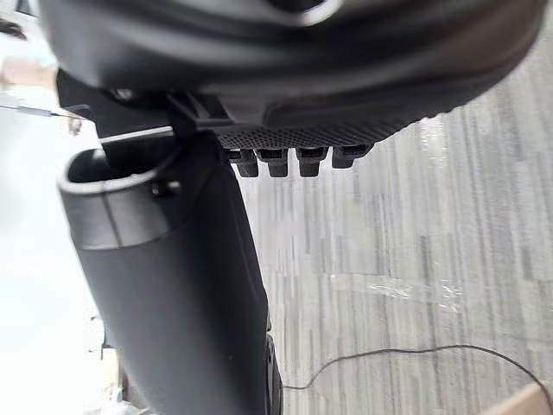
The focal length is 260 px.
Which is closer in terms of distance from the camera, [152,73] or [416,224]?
[152,73]

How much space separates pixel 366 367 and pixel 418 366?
0.651ft

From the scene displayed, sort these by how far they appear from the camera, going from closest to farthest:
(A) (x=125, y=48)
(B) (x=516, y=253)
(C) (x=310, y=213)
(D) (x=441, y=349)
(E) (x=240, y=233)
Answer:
(A) (x=125, y=48), (E) (x=240, y=233), (B) (x=516, y=253), (D) (x=441, y=349), (C) (x=310, y=213)

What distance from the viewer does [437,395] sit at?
0.69 meters

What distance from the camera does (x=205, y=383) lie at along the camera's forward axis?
0.205 feet

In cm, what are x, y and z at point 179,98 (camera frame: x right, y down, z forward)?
(-2.0, -2.2, 5.2)

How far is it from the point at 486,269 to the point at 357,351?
20.43 inches

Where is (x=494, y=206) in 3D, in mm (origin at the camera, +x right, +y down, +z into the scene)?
(502, -9, 622)

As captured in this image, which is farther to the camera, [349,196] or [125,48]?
[349,196]

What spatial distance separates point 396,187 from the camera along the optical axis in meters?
0.85

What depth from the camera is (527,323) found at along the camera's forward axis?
55.1cm

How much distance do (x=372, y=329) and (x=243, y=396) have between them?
942 mm

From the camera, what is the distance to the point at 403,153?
0.84 metres

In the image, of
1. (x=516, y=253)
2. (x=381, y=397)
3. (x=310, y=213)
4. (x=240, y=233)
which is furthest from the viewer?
(x=310, y=213)

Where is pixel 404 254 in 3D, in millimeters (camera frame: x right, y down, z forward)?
(377, 136, 808)

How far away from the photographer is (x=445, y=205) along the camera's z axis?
718mm

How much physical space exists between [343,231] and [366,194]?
6.91 inches

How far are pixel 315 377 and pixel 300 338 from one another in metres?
0.17

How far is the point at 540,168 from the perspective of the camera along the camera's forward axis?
55.7cm

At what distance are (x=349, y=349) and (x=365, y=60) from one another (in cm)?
109.0

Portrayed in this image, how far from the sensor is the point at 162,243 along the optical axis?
5.1cm

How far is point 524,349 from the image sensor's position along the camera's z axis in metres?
0.55
